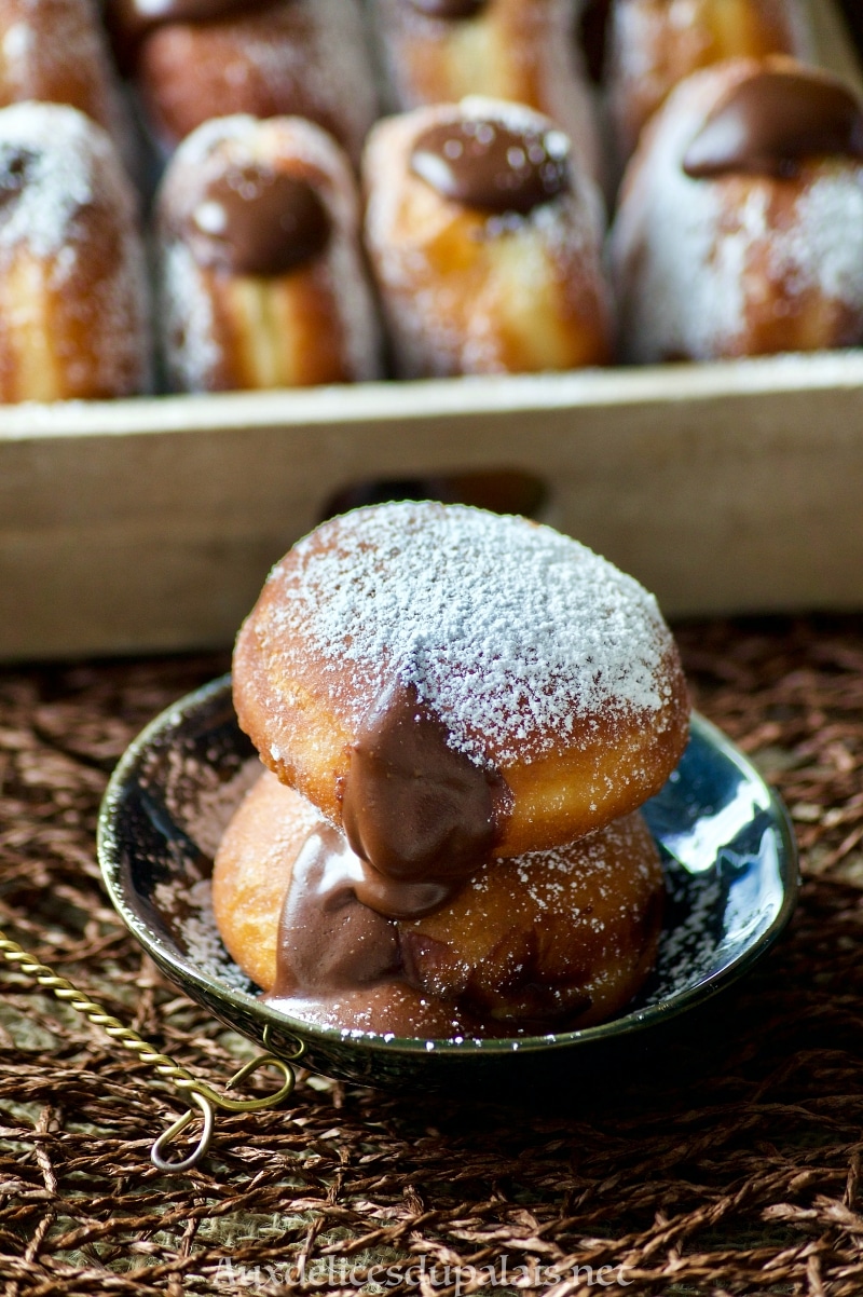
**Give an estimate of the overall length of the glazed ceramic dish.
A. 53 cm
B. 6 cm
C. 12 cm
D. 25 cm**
C

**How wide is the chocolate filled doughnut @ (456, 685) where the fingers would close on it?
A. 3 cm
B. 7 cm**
B

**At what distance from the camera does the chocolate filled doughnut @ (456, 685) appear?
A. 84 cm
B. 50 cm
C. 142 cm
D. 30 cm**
D

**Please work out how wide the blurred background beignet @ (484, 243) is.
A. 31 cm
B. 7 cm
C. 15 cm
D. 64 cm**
B

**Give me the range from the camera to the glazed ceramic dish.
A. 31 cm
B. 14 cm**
A

